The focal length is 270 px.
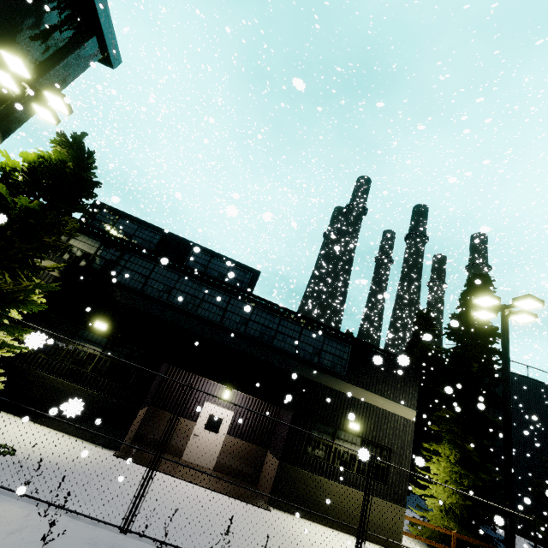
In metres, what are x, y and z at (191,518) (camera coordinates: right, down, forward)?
(-2.26, 6.69, 7.50)

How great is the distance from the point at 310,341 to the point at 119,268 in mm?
9700

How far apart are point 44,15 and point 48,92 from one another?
438 centimetres

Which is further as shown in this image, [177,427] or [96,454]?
[177,427]

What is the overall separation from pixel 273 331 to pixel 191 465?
670 centimetres

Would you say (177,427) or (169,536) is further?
(177,427)

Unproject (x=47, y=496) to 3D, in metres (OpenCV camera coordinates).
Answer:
(-4.99, 4.89, 6.03)

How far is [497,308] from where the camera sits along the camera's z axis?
11.4m

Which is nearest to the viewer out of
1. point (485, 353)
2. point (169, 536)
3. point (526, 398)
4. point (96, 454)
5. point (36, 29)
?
point (169, 536)

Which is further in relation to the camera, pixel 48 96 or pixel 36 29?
pixel 36 29

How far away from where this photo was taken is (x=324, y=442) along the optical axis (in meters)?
12.1

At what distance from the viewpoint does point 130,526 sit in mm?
6117

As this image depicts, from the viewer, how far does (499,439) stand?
23047 millimetres

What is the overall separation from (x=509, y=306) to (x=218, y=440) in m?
13.8

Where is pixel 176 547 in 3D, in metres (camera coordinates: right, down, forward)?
(-2.08, 5.87, 5.88)

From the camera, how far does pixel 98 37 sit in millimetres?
12578

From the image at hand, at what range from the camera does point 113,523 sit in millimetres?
5973

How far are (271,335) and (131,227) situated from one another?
1081 cm

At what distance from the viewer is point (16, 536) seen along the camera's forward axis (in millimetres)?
4641

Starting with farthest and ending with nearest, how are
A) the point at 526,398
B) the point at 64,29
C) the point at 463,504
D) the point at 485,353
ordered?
1. the point at 526,398
2. the point at 485,353
3. the point at 463,504
4. the point at 64,29

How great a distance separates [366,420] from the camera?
41.9ft

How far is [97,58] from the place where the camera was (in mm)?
13172

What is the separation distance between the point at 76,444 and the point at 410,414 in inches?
554
